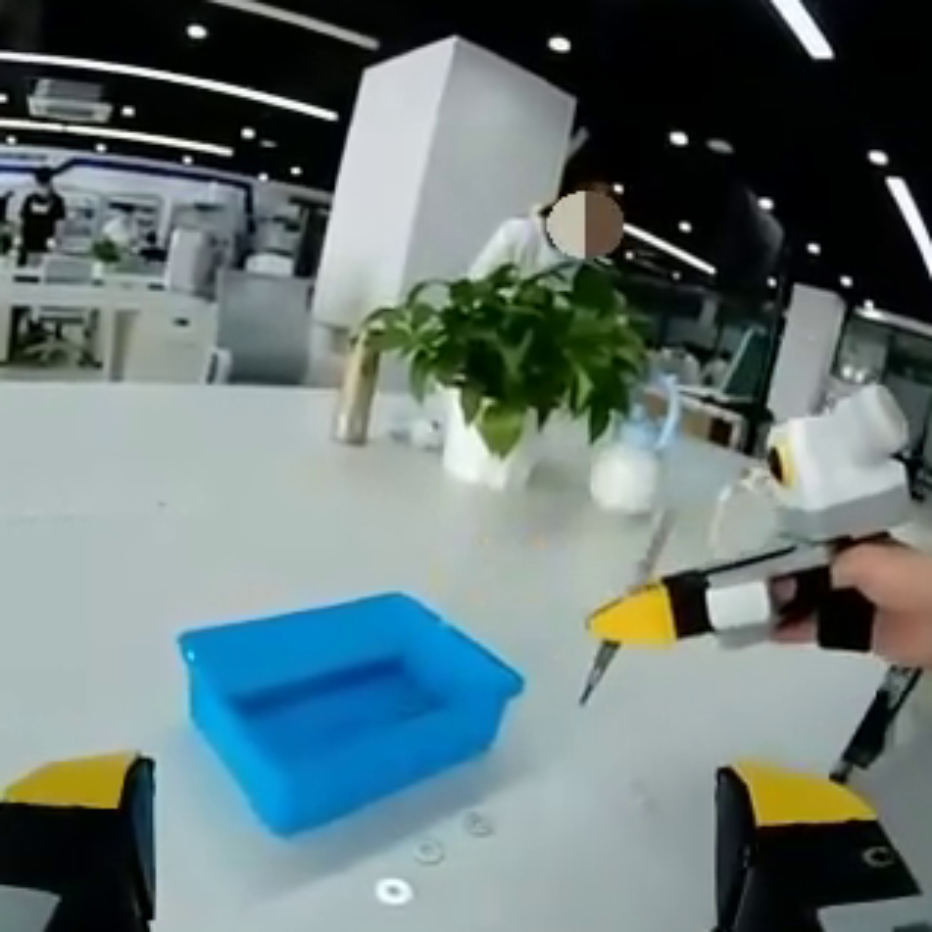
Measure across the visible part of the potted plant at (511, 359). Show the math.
Actual size ≈ 27.2 cm
Opposite edges: (451, 395), (620, 295)
Apparent size = √((620 - 451)² + (395 - 295)²) = 196 px
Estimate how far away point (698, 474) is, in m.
1.30
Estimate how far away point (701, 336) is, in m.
4.98
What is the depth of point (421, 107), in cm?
296.0
